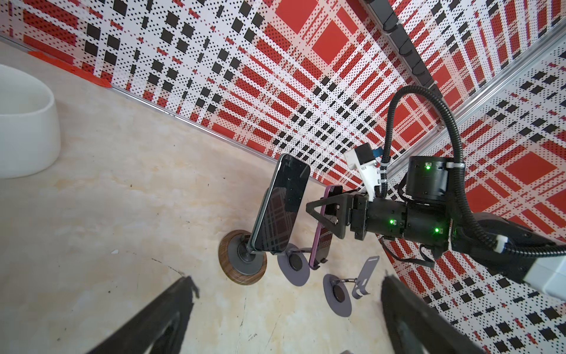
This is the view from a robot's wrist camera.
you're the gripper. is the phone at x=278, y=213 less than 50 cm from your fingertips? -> yes
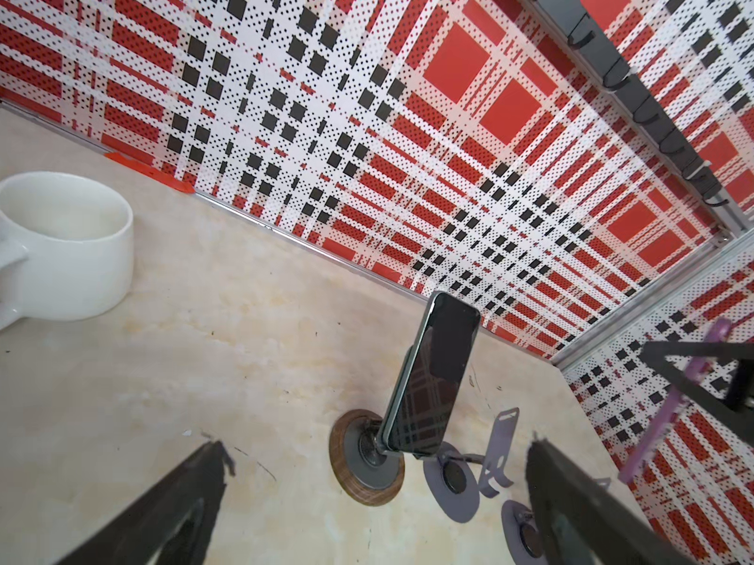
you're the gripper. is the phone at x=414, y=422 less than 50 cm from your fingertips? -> yes
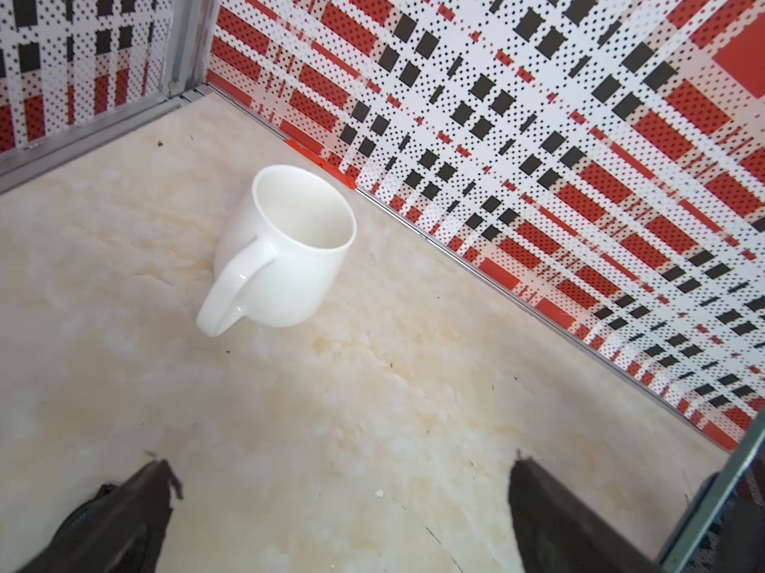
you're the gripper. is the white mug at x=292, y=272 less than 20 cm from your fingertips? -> yes
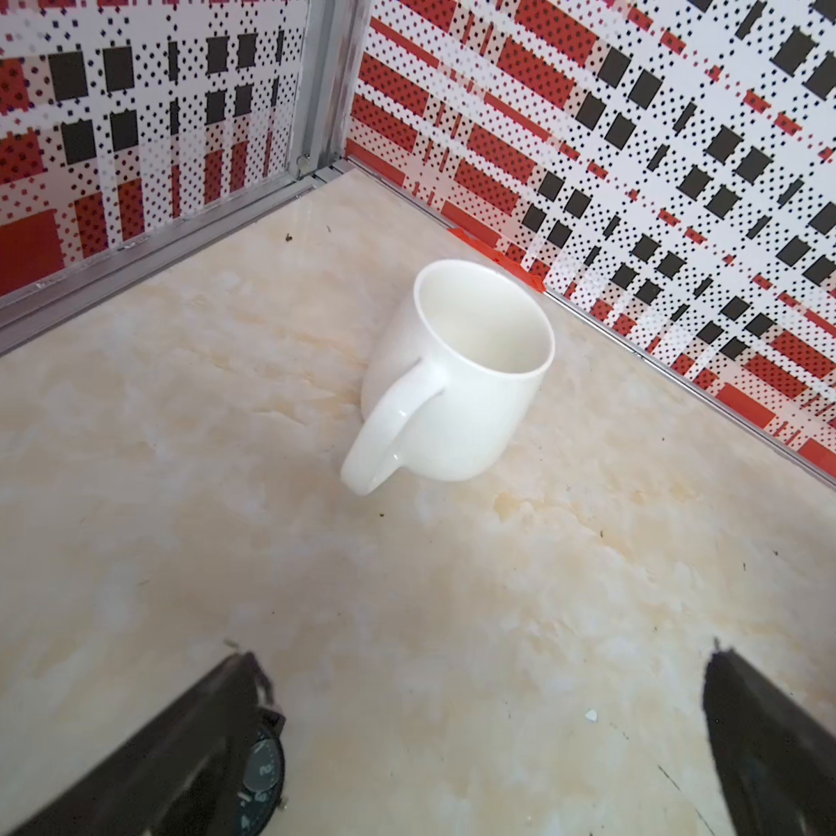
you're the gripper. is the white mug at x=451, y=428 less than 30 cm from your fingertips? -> yes
